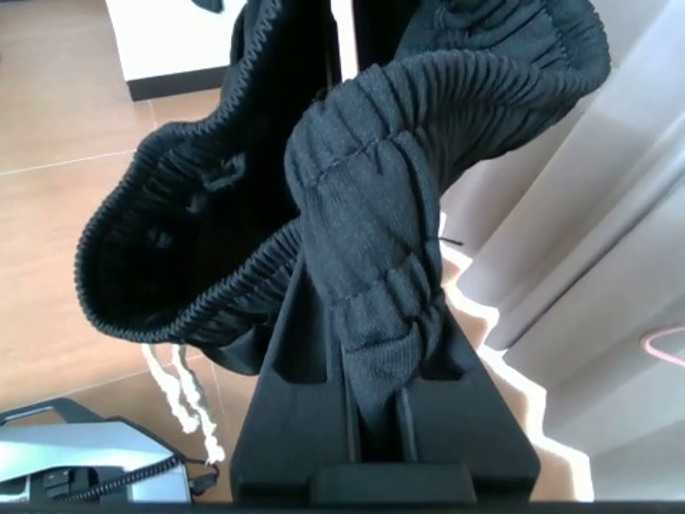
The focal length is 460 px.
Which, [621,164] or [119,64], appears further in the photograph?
[119,64]

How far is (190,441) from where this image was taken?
108.9 centimetres

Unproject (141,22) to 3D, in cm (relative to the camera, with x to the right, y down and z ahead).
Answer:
(-69.2, -81.0, 152.7)

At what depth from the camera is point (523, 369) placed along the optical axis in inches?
51.81

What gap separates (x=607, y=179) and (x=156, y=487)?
3.412 feet

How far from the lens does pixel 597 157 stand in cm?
90.7

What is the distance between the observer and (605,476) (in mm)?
1141

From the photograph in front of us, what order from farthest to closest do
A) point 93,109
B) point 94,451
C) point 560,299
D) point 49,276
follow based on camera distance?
point 93,109 > point 49,276 > point 560,299 > point 94,451

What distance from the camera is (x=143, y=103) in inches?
69.23

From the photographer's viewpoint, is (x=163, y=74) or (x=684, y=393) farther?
(x=163, y=74)

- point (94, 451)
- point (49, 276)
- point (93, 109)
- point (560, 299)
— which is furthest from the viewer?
point (93, 109)

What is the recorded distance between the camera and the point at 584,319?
1057 millimetres

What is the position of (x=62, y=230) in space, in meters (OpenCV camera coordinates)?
(-0.887, -0.083, 1.386)

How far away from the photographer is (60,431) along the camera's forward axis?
0.851 metres

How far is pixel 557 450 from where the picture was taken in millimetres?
1239

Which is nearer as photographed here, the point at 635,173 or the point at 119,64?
the point at 635,173

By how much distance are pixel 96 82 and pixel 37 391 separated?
127.6 centimetres

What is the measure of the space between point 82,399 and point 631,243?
129.1 cm

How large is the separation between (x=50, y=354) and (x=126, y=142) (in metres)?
0.826

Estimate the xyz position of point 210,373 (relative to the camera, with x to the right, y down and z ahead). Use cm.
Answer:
(-35.5, 31.3, 120.2)

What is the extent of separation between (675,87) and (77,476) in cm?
123.0

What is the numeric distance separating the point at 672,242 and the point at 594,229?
5.52 inches

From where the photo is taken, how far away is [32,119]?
5.344 ft
